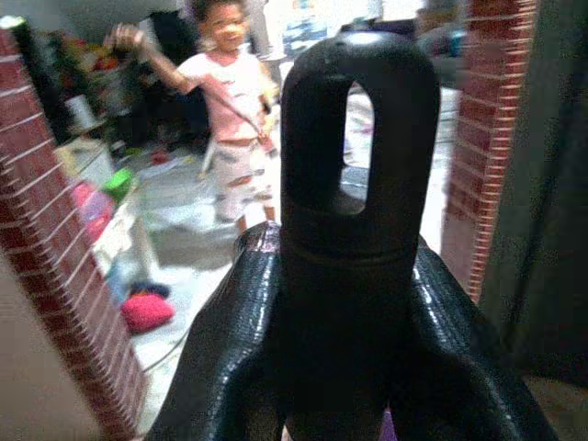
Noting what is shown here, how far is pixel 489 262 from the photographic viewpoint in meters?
0.850

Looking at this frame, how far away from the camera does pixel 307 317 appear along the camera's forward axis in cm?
6.1

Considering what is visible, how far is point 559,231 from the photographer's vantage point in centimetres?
78.7

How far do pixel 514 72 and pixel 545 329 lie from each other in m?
0.626

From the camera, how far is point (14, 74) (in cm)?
65.0

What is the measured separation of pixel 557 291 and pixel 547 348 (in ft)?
0.572

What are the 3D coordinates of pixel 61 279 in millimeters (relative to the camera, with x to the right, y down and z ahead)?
(-444, 121, 705)

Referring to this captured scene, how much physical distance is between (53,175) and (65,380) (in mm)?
461

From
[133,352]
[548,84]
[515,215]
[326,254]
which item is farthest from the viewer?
[133,352]

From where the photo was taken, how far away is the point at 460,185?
878 mm

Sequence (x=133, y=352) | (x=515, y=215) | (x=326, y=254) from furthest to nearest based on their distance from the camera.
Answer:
1. (x=133, y=352)
2. (x=515, y=215)
3. (x=326, y=254)

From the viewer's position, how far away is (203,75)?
4.009ft

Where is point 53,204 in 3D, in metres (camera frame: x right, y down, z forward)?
(-0.464, -0.023, 0.715)

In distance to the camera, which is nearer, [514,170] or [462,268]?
[514,170]

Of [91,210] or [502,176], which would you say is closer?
[502,176]

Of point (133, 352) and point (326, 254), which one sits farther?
point (133, 352)

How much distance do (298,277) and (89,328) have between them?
2.877ft

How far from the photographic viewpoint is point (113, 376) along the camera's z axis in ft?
2.833

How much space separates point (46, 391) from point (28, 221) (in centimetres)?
45.3

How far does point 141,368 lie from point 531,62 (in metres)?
1.149

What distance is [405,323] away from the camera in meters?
0.062

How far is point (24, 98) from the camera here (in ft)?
2.191

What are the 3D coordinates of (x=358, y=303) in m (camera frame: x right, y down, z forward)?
(0.010, 0.014, 0.059)
